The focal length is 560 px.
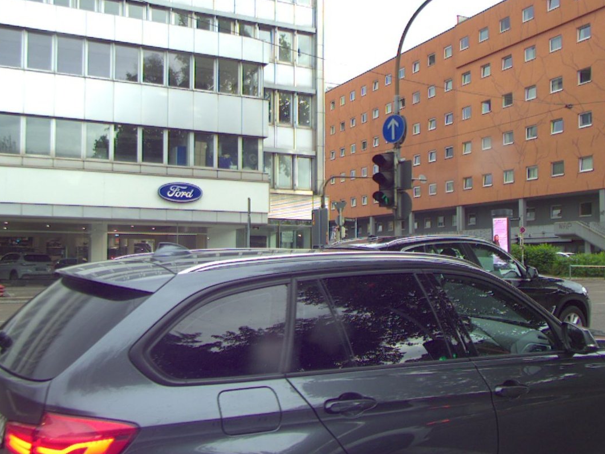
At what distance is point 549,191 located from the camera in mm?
60310

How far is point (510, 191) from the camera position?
62.7m

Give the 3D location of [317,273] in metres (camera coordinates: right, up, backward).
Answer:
(0.05, -0.18, -2.33)

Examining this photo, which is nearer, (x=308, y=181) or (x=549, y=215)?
(x=308, y=181)

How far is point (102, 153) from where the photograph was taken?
85.2 ft

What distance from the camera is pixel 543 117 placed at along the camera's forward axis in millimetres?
59530

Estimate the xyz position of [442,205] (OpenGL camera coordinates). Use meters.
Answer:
(17.42, 2.68, -74.45)

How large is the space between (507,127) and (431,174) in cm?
1154

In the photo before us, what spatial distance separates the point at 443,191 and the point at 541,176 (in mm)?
13182

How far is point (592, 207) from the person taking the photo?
58.5 meters

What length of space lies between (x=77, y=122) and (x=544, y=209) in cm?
5153

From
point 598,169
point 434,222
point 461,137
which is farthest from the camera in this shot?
point 434,222

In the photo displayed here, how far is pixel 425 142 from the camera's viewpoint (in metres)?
73.9

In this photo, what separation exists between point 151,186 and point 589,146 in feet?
148

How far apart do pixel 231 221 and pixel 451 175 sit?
47641 mm

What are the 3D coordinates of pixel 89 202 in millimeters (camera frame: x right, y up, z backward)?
(-9143, 1042, -23167)

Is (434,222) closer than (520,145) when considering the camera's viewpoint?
No

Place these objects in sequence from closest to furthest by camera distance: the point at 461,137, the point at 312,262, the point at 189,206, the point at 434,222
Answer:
the point at 312,262
the point at 189,206
the point at 461,137
the point at 434,222

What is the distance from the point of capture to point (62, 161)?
74.2ft

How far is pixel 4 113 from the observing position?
77.8 ft

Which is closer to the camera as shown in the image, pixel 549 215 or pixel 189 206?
pixel 189 206

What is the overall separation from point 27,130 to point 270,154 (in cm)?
1316

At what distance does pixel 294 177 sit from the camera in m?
32.8
